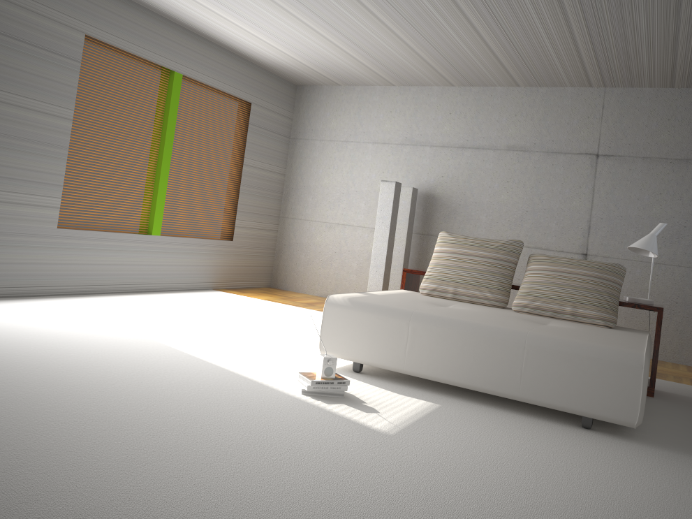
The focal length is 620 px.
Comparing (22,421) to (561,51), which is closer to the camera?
(22,421)

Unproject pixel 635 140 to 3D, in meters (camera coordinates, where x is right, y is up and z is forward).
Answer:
(3.44, 1.41, 7.24)

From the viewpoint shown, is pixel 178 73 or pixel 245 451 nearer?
pixel 245 451

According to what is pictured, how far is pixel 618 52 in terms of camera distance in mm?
6075

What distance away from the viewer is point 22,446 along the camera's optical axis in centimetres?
249

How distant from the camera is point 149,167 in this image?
721 centimetres

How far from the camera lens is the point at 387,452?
2.96m

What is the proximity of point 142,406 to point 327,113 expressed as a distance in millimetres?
6693

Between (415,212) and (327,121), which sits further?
(327,121)

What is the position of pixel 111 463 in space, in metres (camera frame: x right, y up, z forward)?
(-0.90, -0.78, 2.44)

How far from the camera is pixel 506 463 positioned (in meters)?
3.02

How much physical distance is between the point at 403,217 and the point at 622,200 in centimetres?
268

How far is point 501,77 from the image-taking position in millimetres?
7510

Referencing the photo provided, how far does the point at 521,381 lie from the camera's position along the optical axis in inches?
154

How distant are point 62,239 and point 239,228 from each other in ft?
9.35

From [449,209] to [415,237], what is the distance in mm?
603

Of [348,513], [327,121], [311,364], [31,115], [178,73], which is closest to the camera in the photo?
[348,513]

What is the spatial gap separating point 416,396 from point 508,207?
4451mm

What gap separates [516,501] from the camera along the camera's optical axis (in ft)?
8.50

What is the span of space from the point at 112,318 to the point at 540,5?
15.0 ft

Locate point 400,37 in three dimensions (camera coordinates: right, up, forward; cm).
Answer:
(59, 239, 648)

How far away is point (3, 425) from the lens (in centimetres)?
268

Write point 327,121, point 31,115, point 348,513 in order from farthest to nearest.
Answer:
point 327,121, point 31,115, point 348,513
